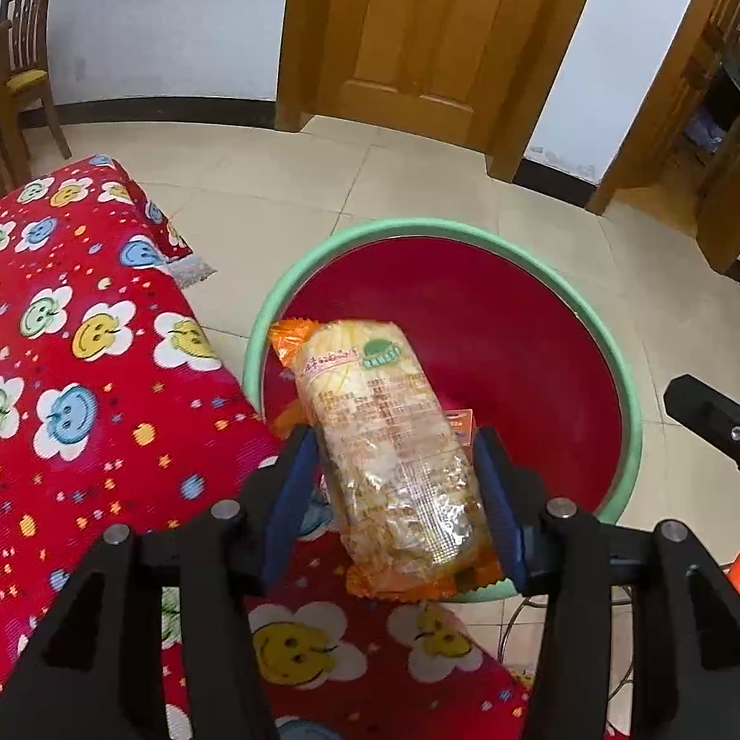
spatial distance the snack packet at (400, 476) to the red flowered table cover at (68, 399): 14.8 centimeters
